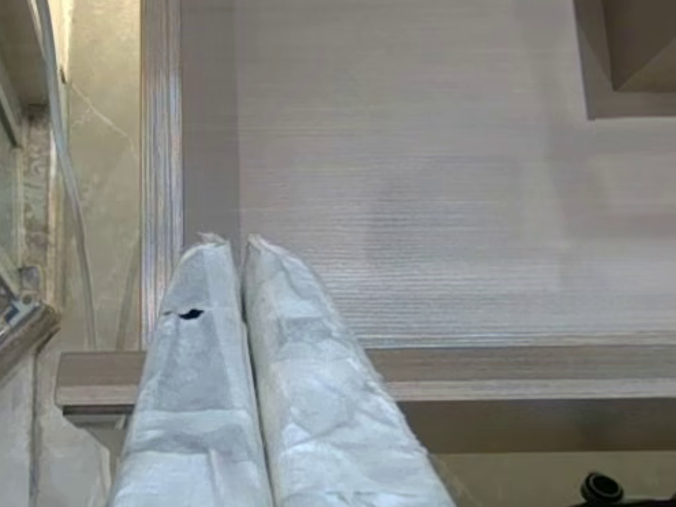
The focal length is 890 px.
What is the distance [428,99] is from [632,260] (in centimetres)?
14.3

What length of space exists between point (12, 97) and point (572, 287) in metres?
0.44

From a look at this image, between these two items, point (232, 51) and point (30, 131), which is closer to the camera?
point (232, 51)

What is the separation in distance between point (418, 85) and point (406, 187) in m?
0.06

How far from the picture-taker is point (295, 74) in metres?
0.52

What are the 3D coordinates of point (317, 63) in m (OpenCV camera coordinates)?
(-0.015, -0.108, 0.519)

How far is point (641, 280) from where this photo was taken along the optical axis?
51.7 centimetres

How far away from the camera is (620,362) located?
0.956 feet

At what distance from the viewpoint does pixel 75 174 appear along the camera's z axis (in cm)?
74.6

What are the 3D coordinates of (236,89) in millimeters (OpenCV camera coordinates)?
(-60, -93, 505)

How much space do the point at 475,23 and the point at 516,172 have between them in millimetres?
94

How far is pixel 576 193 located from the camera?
526 mm

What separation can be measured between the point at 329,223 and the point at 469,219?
77 millimetres

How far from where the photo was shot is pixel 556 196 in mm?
523

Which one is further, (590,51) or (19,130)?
(19,130)

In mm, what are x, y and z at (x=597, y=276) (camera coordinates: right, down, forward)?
(136, 14, 513)

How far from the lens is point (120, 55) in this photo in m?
0.78

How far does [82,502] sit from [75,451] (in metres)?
0.04

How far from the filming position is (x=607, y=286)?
1.683 ft

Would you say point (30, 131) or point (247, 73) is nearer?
point (247, 73)

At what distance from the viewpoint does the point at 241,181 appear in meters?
0.49
